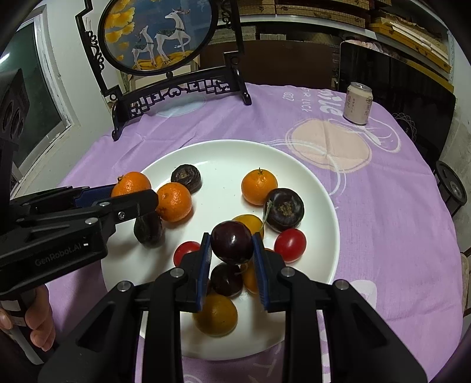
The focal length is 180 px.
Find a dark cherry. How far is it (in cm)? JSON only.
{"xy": [232, 242], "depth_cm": 10.7}
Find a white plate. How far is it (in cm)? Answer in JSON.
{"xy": [318, 188], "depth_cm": 17.9}
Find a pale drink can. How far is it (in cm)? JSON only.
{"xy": [358, 103], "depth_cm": 28.5}
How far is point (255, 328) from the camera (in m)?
0.118
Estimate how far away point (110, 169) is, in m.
0.310
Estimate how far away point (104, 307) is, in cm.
4.7
